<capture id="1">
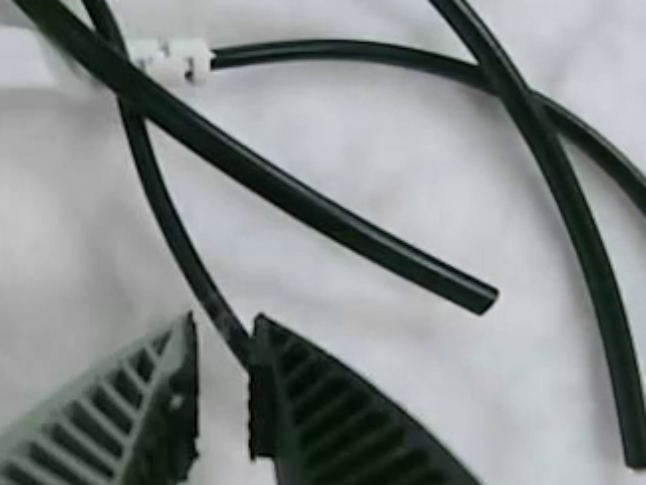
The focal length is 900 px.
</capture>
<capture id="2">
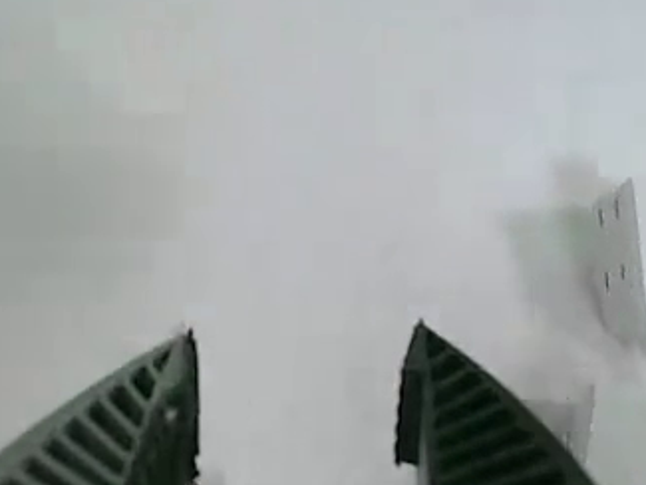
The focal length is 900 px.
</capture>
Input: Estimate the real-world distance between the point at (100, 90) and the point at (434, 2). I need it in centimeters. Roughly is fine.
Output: approx. 13cm
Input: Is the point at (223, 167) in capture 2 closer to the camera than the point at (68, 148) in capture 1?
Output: no
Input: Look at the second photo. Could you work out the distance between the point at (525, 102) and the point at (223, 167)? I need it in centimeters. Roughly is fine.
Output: approx. 11cm
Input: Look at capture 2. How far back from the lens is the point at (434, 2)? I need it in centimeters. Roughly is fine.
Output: approx. 34cm
